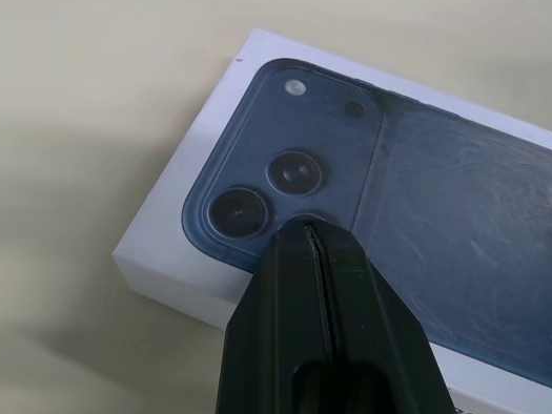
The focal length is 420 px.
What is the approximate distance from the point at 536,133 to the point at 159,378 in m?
0.13

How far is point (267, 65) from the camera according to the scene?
123 millimetres

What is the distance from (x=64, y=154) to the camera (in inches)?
5.04

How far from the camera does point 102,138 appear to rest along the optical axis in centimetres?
13.2

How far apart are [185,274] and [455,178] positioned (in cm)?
7.8

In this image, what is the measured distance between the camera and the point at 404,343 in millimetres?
62

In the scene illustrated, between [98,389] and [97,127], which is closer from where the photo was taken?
[98,389]

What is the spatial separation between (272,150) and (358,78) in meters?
0.04

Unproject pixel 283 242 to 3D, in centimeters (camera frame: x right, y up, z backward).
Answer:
(0.2, -0.7, -8.6)

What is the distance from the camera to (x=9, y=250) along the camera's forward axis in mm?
112

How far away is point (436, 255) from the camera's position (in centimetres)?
10.5

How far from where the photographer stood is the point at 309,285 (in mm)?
70

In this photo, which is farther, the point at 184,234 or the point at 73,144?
the point at 73,144

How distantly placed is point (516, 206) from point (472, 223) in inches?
0.63

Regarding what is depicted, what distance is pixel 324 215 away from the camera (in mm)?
102

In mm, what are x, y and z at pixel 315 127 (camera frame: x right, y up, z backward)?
(11, 23, -118)

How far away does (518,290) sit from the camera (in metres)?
0.10

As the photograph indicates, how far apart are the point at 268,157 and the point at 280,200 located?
14 mm

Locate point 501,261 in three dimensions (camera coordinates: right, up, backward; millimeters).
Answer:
(58, -14, -108)

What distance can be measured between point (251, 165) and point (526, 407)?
8.2cm
